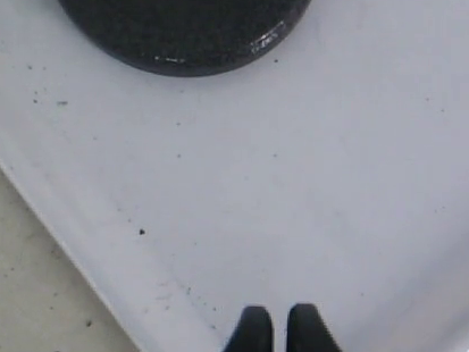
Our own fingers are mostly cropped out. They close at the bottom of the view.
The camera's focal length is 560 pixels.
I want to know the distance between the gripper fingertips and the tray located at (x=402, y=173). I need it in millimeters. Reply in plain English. The tray located at (x=402, y=173) is 92 millimeters away.
